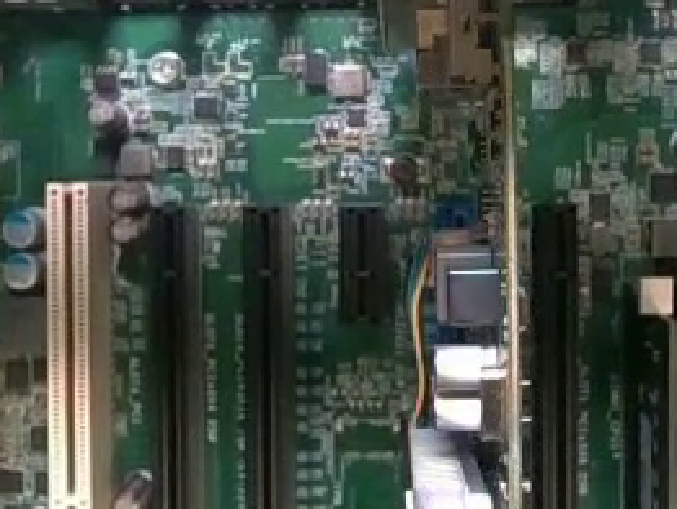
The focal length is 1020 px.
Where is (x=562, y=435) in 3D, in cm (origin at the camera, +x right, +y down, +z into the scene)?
(4.7, 3.8, 21.6)

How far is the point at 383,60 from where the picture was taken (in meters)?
0.221

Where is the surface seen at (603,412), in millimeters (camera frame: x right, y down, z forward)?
(57, 34, 221)

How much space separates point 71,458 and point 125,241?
0.155 ft

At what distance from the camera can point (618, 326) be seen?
0.219 meters

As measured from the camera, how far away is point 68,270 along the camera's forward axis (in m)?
0.217

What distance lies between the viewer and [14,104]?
0.751ft

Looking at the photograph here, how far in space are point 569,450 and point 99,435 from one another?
10.1 cm

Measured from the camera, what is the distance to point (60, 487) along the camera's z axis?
220 mm

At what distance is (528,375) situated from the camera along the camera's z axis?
22.1 cm

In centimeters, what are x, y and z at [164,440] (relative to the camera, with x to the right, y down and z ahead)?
(-3.8, 4.0, 22.6)

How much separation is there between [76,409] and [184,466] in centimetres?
2.7

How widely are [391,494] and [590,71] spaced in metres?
0.102

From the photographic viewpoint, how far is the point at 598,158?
0.712ft

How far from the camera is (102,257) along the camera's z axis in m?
0.222

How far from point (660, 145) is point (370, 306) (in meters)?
0.071

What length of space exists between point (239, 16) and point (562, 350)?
101mm

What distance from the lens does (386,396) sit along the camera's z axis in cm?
22.6
